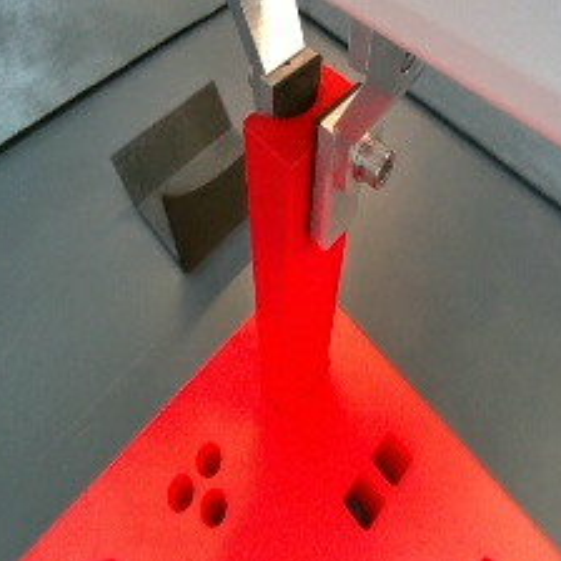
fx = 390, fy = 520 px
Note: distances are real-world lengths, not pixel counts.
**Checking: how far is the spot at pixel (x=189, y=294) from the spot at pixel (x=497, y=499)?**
243 millimeters

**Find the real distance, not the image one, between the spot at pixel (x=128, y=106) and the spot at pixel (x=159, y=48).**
84 millimeters

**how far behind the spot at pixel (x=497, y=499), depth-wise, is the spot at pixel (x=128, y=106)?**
223 millimeters

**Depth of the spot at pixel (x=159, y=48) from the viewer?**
479 millimeters

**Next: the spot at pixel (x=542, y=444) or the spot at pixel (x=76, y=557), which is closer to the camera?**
The spot at pixel (x=76, y=557)

